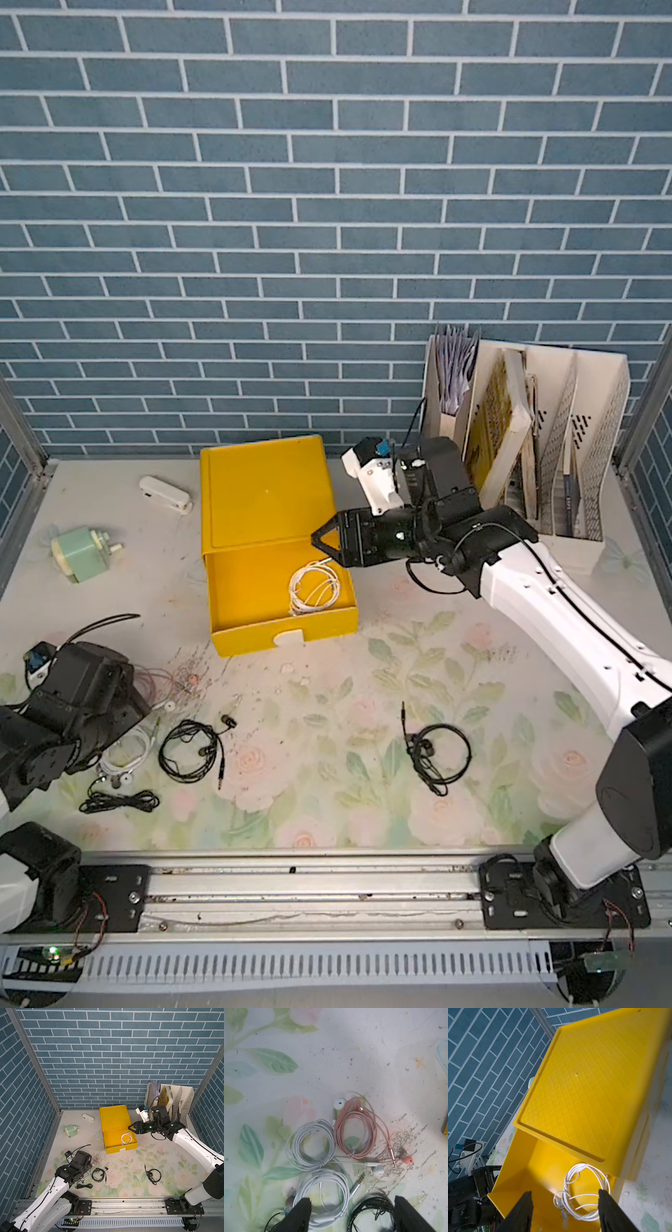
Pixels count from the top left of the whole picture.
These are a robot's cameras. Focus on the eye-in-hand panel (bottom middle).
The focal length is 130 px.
Question: Please tell me the depth of the pink coil located at <356, 1134> as seen from the camera.
Answer: Approx. 176 mm.

Question: Which object, the black coil located at <372, 1210> or the surface at <441, 1037>, has more distance to the camera?
Answer: The surface at <441, 1037>.

Question: Compute the norm of the vector from the pink coil located at <356, 1134> to the black coil located at <372, 1210>.
Answer: Approx. 104 mm.

Question: what's the real distance the surface at <441, 1037> to the surface at <379, 1159>
Answer: Approx. 240 mm.

Question: I want to know how far the surface at <379, 1159> is from the camera.
Answer: Approx. 177 mm.

Question: Please tell me the depth of the surface at <355, 1100> as seen from the camera.
Answer: Approx. 180 mm.

Question: Figure out whether the surface at <304, 1212> or the surface at <354, 1030> is nearer the camera.
Answer: The surface at <304, 1212>.

Question: Estimate how far from the lens the surface at <233, 1024> is.
Answer: Approx. 169 mm.

